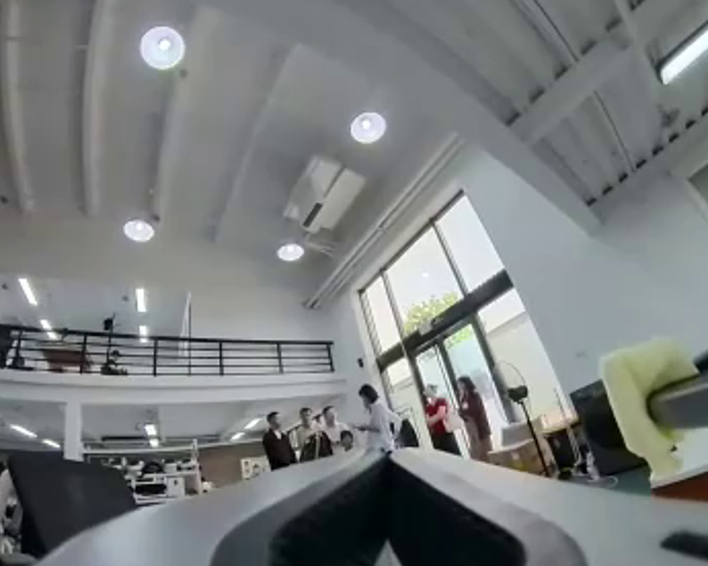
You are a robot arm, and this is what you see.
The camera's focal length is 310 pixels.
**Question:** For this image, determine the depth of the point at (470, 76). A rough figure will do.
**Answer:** Its depth is about 1.63 metres.

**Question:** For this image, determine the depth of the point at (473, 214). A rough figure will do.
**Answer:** Its depth is about 4.94 metres.

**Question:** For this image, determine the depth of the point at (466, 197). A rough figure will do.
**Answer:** Its depth is about 4.69 metres.

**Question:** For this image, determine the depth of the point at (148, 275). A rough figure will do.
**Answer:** Its depth is about 5.37 metres.

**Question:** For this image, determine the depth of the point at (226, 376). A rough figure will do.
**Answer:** Its depth is about 5.43 metres.

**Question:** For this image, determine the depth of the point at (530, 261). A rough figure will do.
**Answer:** Its depth is about 3.66 metres.

